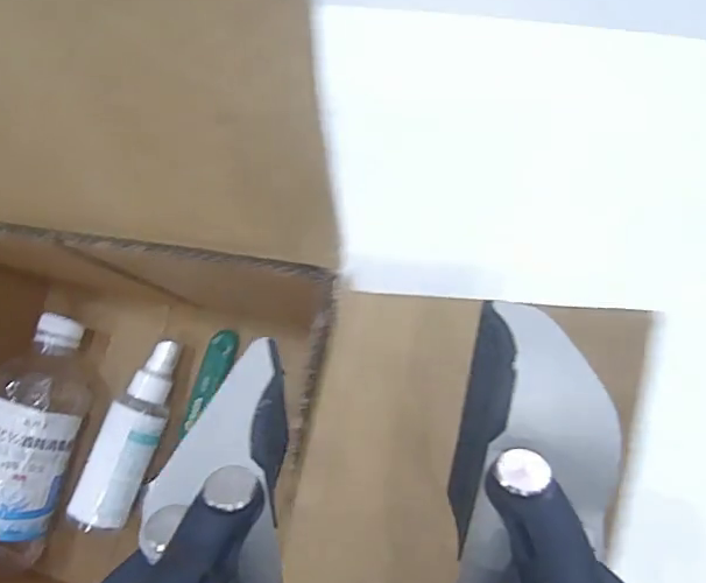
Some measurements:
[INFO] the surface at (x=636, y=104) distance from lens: 36.8 cm
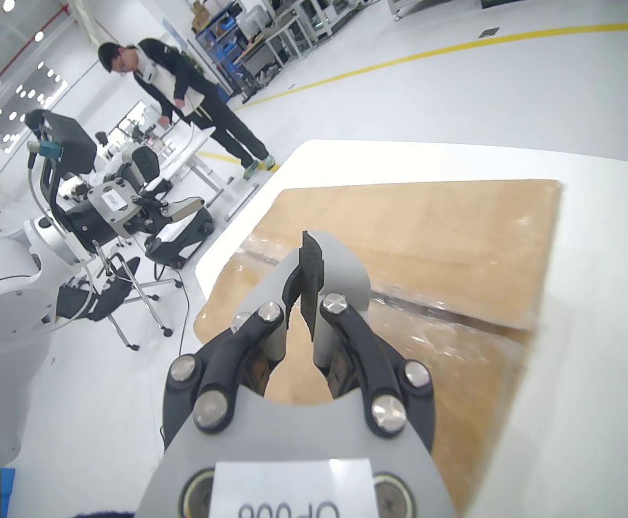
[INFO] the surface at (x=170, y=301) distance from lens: 205.2 cm
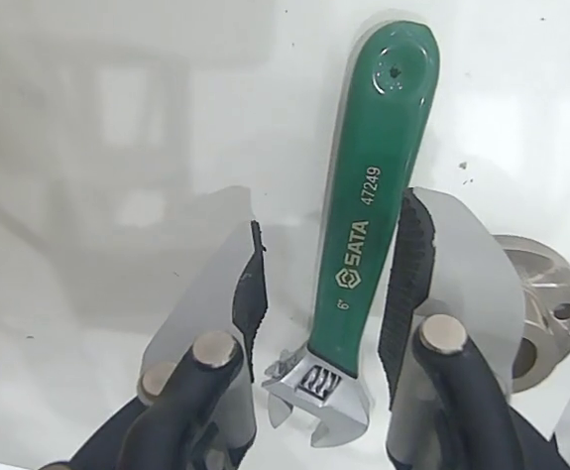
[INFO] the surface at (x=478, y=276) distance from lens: 9.6 cm
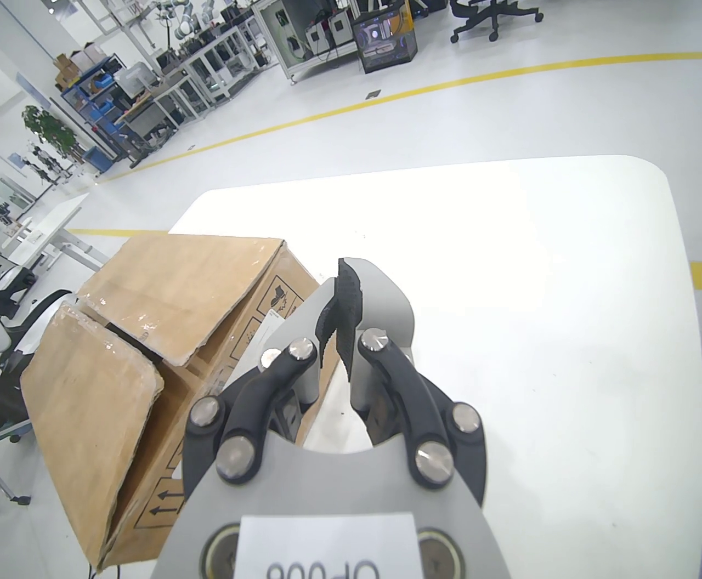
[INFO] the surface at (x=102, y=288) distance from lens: 30.5 cm
